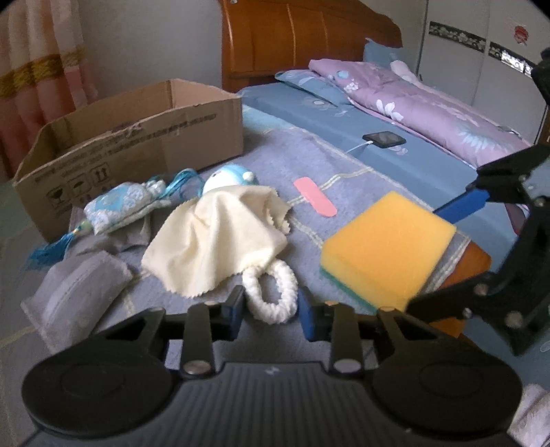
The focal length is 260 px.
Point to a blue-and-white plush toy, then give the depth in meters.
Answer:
(230, 175), 0.199 meters

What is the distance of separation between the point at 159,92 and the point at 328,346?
1.554ft

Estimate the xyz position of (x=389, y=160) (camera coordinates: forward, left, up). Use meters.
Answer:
(0.606, -0.311, 0.188)

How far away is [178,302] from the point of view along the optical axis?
16.2 centimetres

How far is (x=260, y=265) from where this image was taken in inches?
6.88

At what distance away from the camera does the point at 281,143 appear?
0.335 meters

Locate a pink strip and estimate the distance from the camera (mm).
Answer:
(315, 196), 249 mm

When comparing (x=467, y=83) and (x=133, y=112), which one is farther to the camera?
(x=467, y=83)

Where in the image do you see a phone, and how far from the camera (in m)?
(383,138), 0.671 m

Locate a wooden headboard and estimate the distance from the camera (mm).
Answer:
(292, 38), 1029 mm

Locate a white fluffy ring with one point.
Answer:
[272, 292]

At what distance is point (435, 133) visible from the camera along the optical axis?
66.9cm

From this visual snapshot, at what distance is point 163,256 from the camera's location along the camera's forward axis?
0.175m

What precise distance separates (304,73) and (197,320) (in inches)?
47.14

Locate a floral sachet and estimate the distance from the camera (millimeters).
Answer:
(120, 206), 174 millimeters

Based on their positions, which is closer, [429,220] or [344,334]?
[344,334]

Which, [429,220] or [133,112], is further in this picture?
[133,112]

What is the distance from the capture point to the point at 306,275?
18.4cm

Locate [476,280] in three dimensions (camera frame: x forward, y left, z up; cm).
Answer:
(8.8, -9.4, -2.3)

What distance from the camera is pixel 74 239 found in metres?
0.165

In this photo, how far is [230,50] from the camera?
89.7cm

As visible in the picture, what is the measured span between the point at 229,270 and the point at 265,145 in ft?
0.688

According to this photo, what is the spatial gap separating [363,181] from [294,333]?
0.199m
